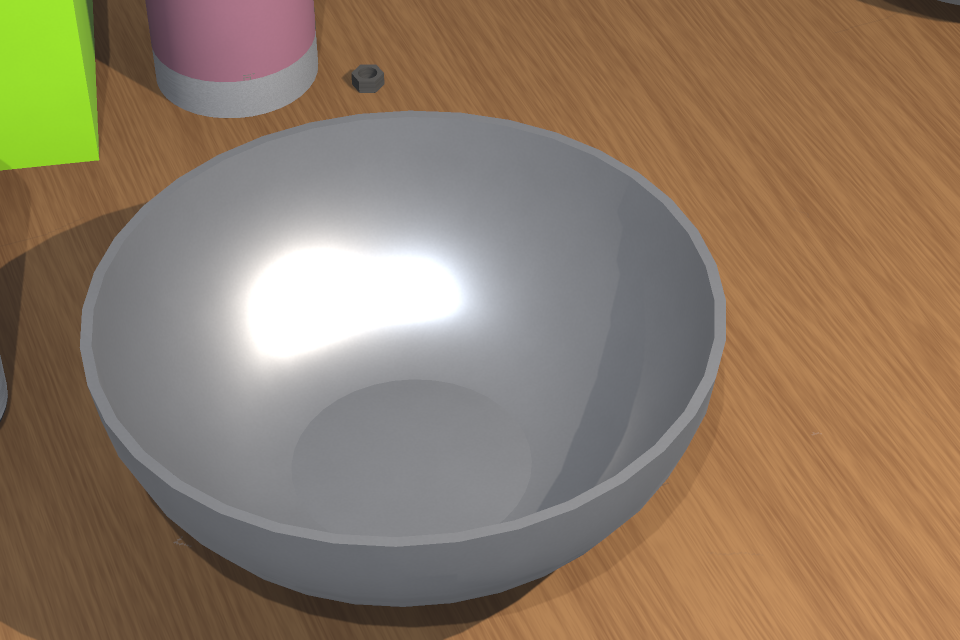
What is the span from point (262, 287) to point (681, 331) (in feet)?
0.409

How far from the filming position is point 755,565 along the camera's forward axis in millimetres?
590

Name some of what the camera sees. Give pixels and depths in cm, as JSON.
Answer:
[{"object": "bowl", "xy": [404, 352], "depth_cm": 64.5}]

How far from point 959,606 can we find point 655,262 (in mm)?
124

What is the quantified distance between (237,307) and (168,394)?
0.040 m

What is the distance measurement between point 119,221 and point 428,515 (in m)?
0.166

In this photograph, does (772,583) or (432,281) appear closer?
(772,583)

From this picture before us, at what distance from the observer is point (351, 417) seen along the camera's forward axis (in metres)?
0.628

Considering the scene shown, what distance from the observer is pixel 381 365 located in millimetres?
642

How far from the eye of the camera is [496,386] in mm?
635

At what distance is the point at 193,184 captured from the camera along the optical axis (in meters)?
0.616

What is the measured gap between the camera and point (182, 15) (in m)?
0.715

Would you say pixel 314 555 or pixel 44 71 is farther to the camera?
pixel 44 71

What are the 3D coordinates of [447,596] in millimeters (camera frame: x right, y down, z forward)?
(-8, 68, 538)

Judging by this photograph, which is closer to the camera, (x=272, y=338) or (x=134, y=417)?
(x=134, y=417)

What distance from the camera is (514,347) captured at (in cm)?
64.1

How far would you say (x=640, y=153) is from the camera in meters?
0.723

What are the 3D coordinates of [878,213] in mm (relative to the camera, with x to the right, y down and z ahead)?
(126, -34, 698)
